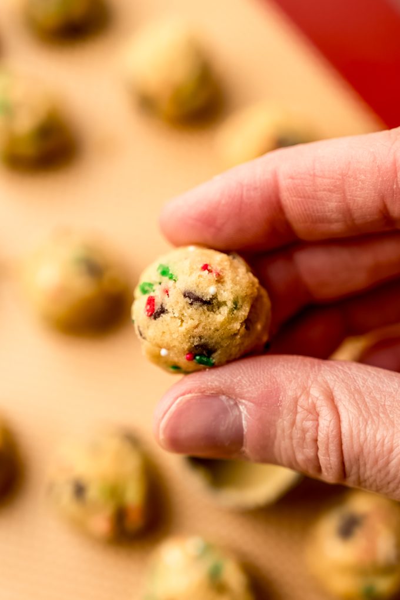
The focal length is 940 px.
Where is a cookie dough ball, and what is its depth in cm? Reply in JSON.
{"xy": [199, 309], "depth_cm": 16.2}
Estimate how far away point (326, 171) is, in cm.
18.0
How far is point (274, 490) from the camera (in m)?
0.211
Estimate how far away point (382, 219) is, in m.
0.184
